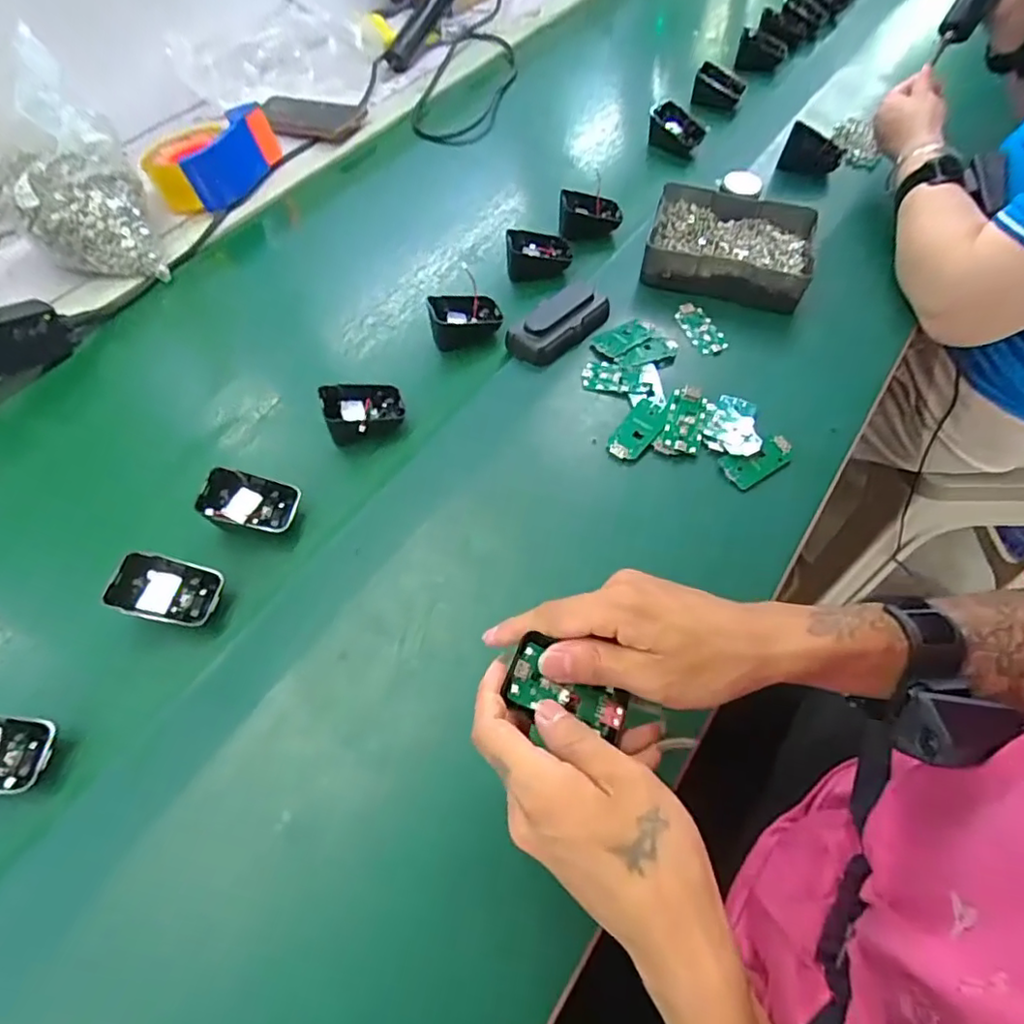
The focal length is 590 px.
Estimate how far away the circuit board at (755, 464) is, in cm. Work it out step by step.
Opposite edges: (722, 473), (791, 446)
Real size ≈ 6.1 cm
Size in pixels = √((791 − 722)² + (473 − 446)²) = 74 px
Depth = focal length × real size ÷ size in pixels = 590 × 6.1 ÷ 74 = 48.6 cm
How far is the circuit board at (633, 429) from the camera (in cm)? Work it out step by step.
Opposite edges: (660, 403), (616, 459)
Real size ≈ 6.0 cm
Size in pixels = √((660 − 616)² + (459 − 403)²) = 71 px
Depth = focal length × real size ÷ size in pixels = 590 × 6.0 ÷ 71 = 49.9 cm
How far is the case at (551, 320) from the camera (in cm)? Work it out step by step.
Opposite edges: (513, 357), (598, 294)
Real size ≈ 9.9 cm
Size in pixels = √((598 − 513)² + (357 − 294)²) = 106 px
Depth = focal length × real size ÷ size in pixels = 590 × 9.9 ÷ 106 = 55.1 cm
